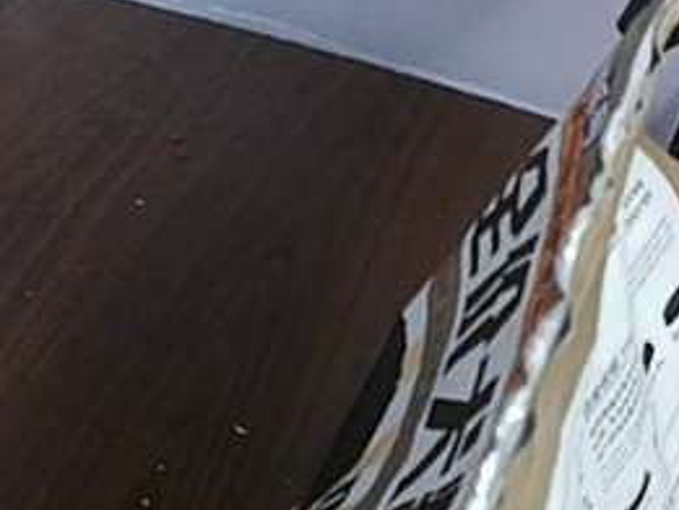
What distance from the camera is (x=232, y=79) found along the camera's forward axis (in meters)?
0.71

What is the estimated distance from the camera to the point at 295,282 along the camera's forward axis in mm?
547

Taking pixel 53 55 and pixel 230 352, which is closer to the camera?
pixel 230 352

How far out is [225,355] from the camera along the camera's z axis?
49.9cm

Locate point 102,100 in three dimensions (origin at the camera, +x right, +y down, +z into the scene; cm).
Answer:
(-18.7, -12.0, 66.8)

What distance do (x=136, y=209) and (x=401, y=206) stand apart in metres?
0.18

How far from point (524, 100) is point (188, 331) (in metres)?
0.42

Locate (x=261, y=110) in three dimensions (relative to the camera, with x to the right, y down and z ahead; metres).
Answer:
(-0.062, -0.113, 0.681)

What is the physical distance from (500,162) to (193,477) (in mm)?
354

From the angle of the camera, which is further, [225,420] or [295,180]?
[295,180]

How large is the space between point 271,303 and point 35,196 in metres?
0.19

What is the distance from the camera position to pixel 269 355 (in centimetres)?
50.2

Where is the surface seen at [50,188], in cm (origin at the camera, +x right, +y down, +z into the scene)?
(-20.1, -4.6, 58.7)

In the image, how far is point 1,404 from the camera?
0.46m

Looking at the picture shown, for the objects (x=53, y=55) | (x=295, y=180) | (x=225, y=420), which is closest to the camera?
(x=225, y=420)

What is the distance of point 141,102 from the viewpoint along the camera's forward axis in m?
0.67

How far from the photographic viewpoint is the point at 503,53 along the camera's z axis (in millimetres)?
762

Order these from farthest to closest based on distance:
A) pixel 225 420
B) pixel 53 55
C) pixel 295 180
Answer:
pixel 53 55
pixel 295 180
pixel 225 420

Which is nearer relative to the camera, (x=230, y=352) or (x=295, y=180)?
(x=230, y=352)

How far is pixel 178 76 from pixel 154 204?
6.31 inches

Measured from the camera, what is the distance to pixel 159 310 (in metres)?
0.52

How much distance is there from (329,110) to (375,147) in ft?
0.18

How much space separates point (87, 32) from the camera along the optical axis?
0.74 m
